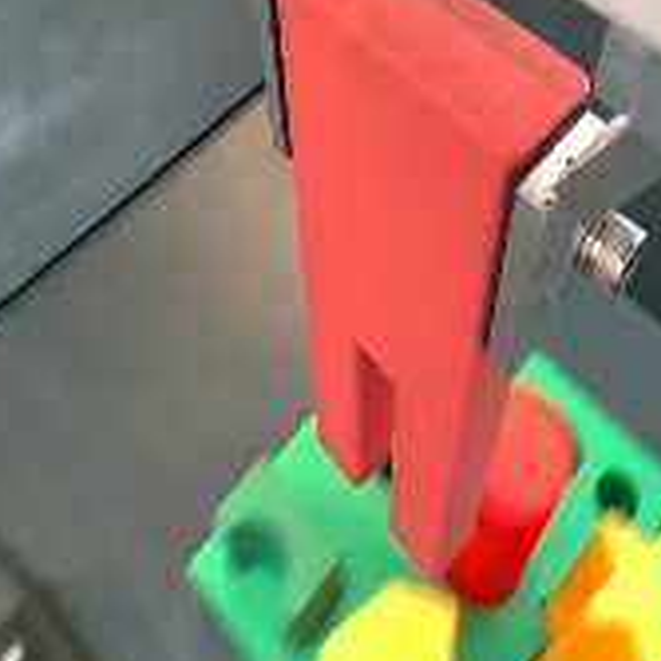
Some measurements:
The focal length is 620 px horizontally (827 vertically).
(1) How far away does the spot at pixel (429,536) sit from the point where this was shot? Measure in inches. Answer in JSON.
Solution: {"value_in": 8.0}
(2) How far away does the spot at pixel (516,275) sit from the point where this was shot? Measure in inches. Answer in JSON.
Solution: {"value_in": 4.5}
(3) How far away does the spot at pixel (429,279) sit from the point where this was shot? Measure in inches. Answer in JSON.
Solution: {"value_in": 5.3}
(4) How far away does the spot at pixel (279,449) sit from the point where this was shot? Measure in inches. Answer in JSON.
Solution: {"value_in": 17.3}
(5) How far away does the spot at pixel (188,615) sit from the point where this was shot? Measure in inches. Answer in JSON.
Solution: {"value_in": 15.5}
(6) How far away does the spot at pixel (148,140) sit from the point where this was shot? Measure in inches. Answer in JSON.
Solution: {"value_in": 21.5}
